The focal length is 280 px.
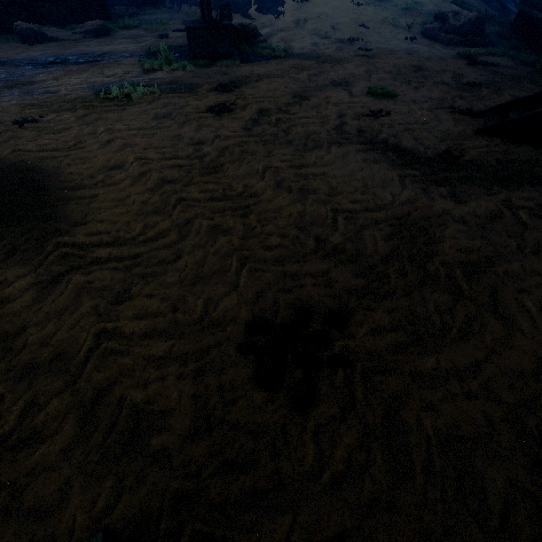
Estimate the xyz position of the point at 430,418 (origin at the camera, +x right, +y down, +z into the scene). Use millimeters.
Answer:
(1004, 924, 1775)

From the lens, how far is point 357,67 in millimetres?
8446

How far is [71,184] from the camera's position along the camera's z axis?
12.7 ft

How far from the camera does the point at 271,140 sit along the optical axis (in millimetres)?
4910

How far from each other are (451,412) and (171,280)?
2.43m

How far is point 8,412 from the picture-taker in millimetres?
1949

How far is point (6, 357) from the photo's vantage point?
221 centimetres

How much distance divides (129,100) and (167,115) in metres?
1.19

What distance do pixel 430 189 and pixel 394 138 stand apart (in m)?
1.79

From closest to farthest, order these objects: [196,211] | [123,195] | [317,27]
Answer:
1. [196,211]
2. [123,195]
3. [317,27]

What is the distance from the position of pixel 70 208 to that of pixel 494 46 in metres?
17.0

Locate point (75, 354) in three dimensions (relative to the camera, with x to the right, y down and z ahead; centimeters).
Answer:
(-153, 65, 225)

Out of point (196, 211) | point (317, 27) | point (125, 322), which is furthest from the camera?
point (317, 27)

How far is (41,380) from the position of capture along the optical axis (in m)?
2.10

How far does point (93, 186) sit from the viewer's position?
12.7ft

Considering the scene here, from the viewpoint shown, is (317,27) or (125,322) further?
(317,27)

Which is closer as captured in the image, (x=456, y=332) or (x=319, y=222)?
(x=456, y=332)

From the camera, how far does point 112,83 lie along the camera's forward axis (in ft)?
22.7

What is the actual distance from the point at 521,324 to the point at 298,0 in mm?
18758

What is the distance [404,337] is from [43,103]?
25.9ft

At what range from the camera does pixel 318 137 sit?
5042 millimetres

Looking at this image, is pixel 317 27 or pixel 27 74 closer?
pixel 27 74

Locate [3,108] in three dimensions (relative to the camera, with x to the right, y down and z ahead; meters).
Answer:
(-5.25, -3.20, 5.64)
